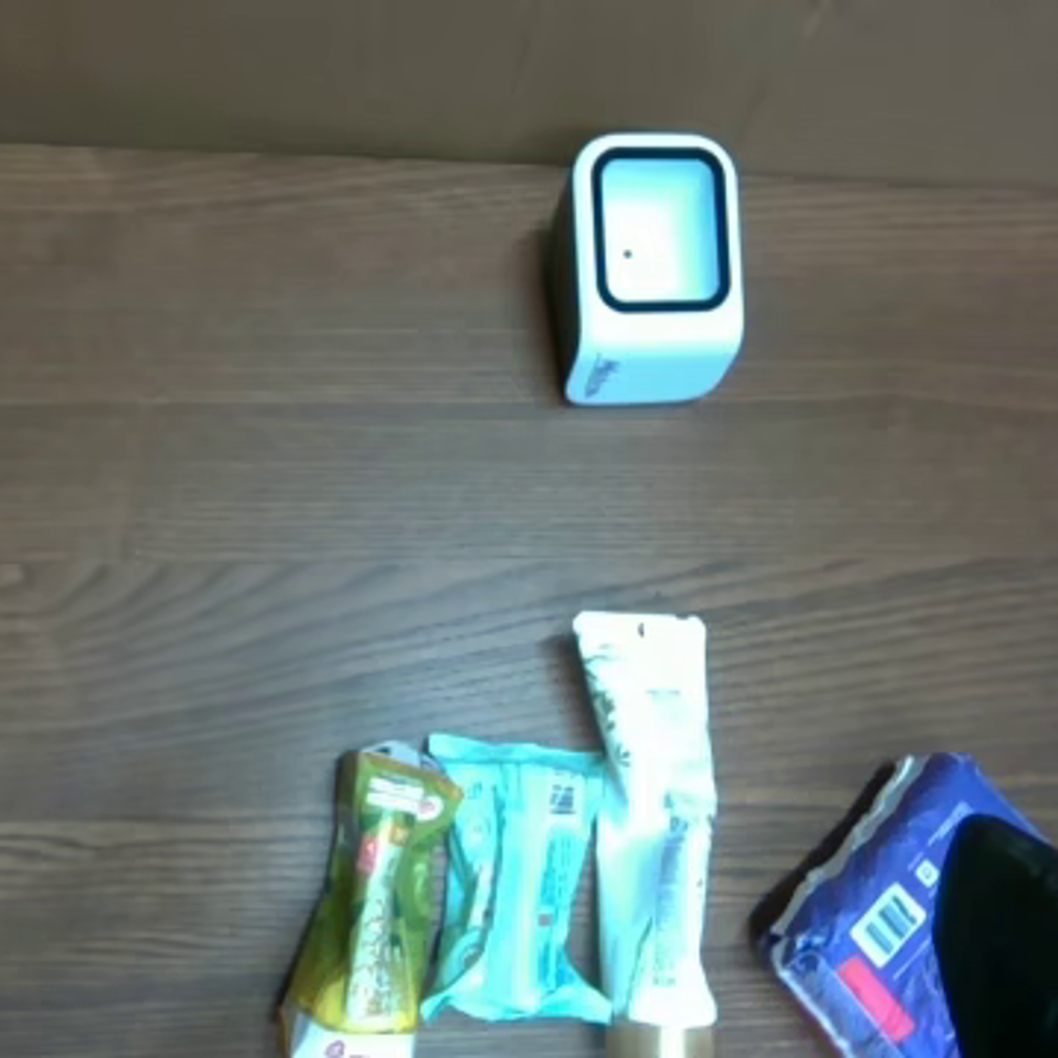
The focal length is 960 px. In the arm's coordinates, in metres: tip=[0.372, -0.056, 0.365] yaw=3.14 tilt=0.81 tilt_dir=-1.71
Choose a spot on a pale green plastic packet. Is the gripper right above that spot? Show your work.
Pale green plastic packet: pixel (512, 980)
Spot straight below the gripper: (302, 870)
Gap right in the image ~ 0.090 m
Gap up in the image ~ -0.044 m
Image right, in the arm's axes = (cos(yaw), sin(yaw)) = (cos(3.14), sin(3.14)) = (-1.000, 0.002)
Image up, in the arm's axes = (-sin(yaw), cos(yaw)) = (-0.002, -1.000)
Move = gap right * image right + gap up * image up = 0.090 * (-1.000, 0.002) + (-0.044) * (-0.002, -1.000) = (-0.090, 0.044) m
Goal = tip + move = (0.372, -0.056) + (-0.090, 0.044) = (0.282, -0.012) m
Distance to move = sqrt((-0.090)**2 + 0.044**2) = 0.100 m
Lined up (within 0.02 m)? 0.100 >= 0.02, so no
